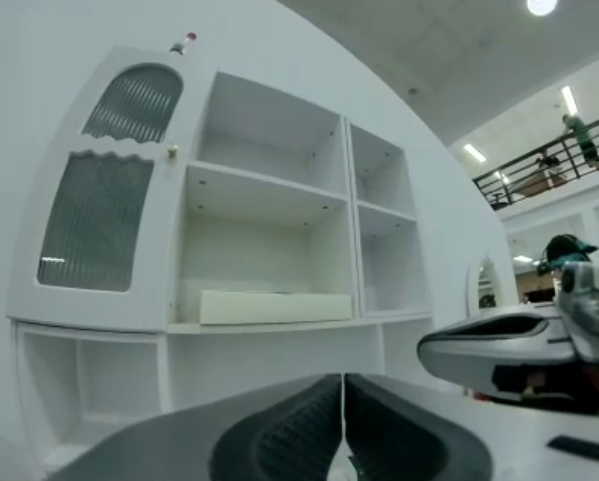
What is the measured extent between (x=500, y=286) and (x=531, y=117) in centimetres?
488.7

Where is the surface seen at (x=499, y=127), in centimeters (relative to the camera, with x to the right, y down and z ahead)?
(431.5, -266.5, 369.7)

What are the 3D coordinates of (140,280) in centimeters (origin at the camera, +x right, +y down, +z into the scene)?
(-26.3, 6.2, 34.6)

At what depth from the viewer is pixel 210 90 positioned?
0.534 meters

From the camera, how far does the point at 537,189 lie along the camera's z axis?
2.846 metres

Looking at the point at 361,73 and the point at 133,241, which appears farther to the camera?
the point at 361,73

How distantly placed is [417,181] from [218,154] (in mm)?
1071

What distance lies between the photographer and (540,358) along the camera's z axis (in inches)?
2.68

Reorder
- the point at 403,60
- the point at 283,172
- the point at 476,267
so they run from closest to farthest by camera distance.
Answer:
the point at 283,172 < the point at 476,267 < the point at 403,60

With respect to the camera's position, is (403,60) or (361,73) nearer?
(361,73)

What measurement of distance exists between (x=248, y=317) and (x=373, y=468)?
1.175 feet

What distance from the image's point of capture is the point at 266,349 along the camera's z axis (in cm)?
63.1

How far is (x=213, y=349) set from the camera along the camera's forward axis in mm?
574

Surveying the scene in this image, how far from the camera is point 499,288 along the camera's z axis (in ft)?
4.240

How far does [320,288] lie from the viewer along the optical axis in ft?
2.214

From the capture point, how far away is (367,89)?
1.318m

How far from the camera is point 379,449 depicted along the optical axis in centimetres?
6.7

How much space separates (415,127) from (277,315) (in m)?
1.676

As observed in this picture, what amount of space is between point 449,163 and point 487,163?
4.537 metres

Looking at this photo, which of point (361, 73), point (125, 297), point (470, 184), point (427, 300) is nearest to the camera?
point (125, 297)

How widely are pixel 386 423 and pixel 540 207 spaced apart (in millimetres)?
4614

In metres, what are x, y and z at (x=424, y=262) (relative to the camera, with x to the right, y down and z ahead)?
(0.400, 0.068, 0.661)
